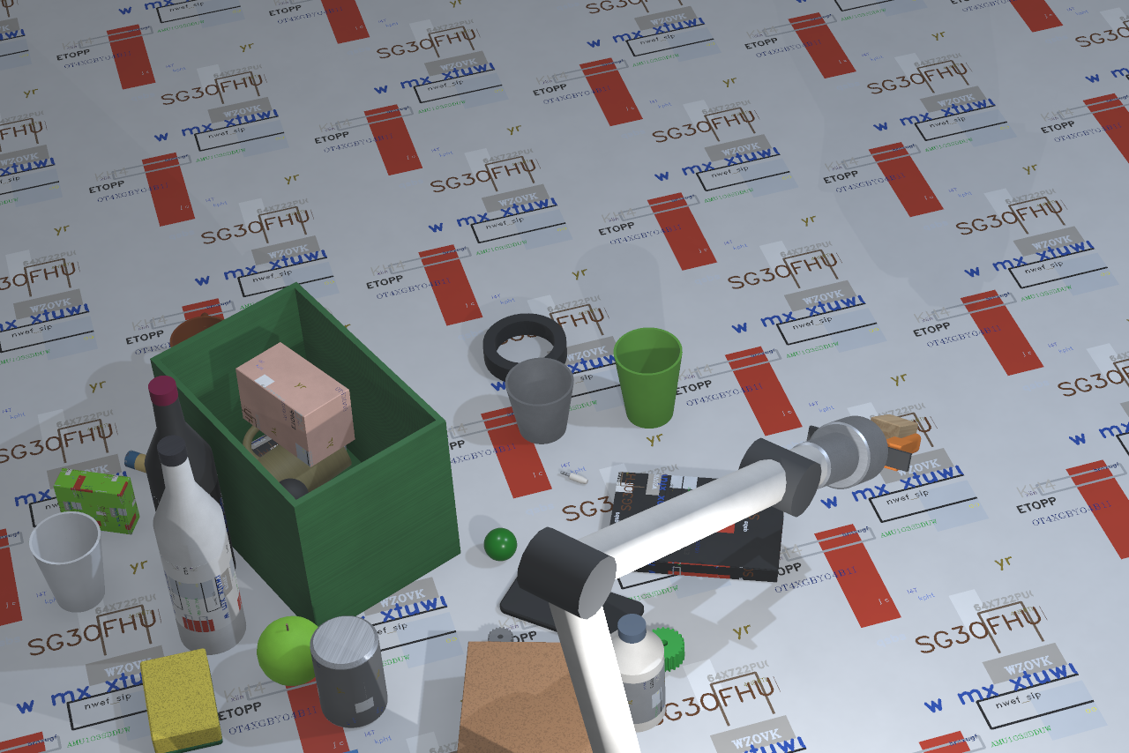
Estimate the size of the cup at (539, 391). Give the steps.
Real span ≈ 10.4 cm
Endpoints: (539, 358), (539, 443)
Apparent span = 443 - 358 = 85 px
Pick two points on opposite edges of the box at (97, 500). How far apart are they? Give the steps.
Real span ≈ 9.5 cm
Endpoints: (55, 495), (136, 506)
Apparent span = √((136 - 55)² + (506 - 495)²) = 82 px
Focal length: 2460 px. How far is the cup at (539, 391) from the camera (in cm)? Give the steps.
Distance = focal length × real span / apparent span = 2460 × 10.4 / 85 = 301.0 cm
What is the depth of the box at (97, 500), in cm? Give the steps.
Distance = focal length × real span / apparent span = 2460 × 9.5 / 82 = 285.0 cm
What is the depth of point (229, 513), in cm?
283.2
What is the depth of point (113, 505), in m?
2.88
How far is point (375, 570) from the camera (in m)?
2.78
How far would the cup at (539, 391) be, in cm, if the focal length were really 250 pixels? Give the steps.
Distance = focal length × real span / apparent span = 250 × 10.4 / 85 = 30.6 cm
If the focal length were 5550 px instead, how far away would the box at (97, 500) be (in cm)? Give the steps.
Distance = focal length × real span / apparent span = 5550 × 9.5 / 82 = 643.0 cm
